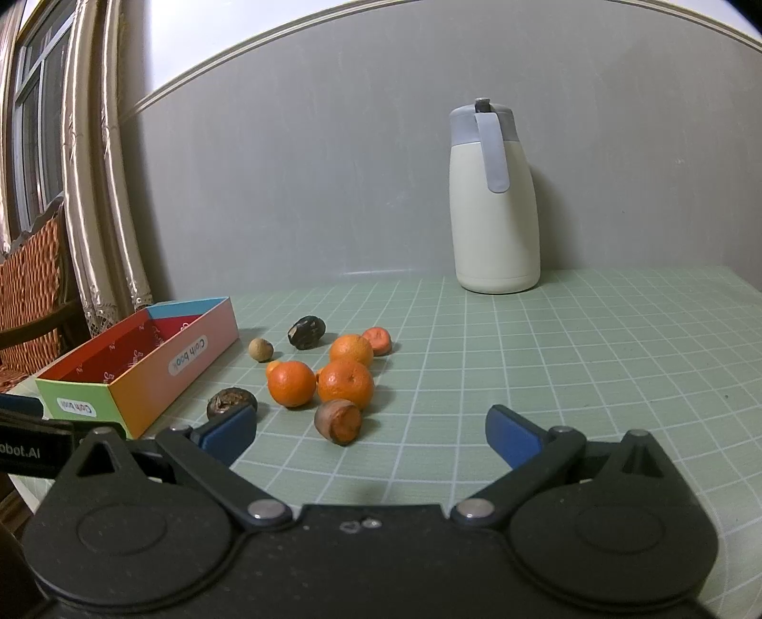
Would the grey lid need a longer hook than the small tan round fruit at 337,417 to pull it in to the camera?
yes

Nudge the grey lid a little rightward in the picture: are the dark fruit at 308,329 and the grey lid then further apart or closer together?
further apart

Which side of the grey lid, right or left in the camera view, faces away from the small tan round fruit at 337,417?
right

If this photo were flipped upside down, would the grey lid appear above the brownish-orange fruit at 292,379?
no

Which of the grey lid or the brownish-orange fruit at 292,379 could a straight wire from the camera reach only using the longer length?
the grey lid

